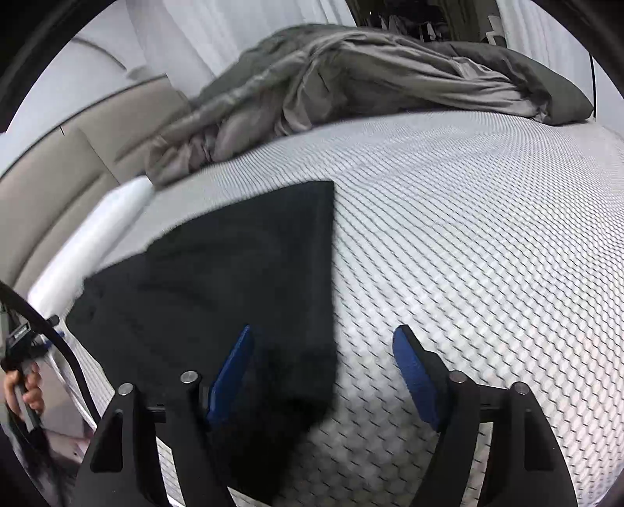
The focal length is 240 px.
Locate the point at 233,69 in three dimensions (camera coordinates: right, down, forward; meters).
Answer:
(-0.271, -0.626, 0.531)

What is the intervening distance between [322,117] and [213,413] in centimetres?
75.0

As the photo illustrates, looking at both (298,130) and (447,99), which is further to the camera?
(298,130)

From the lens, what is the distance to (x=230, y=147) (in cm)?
65.7

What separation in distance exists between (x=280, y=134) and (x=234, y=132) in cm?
14.5

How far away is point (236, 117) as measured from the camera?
58.4 centimetres

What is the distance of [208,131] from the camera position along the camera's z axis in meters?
0.618

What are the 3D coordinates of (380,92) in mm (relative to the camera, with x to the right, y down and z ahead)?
(172, -492, 530)

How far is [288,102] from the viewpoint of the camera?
22.78 inches

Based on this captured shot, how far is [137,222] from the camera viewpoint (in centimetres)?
65.5

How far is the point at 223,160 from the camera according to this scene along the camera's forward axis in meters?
0.700

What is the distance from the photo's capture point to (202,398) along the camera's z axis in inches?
2.56

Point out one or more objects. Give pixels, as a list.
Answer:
- pants (242,281)

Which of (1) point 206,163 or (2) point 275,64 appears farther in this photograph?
(1) point 206,163

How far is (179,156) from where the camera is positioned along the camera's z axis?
68.7 cm

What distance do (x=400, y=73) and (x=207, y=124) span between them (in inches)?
22.84

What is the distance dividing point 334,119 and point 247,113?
0.864 ft
